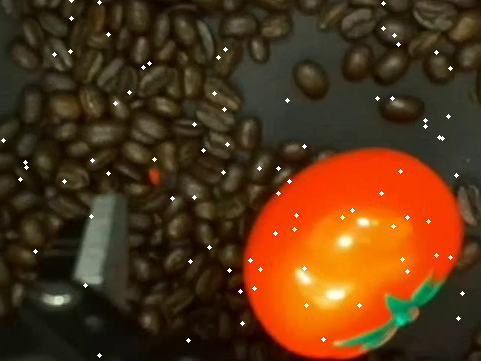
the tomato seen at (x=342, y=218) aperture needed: 5.9 cm
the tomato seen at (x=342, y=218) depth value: 17.5 cm
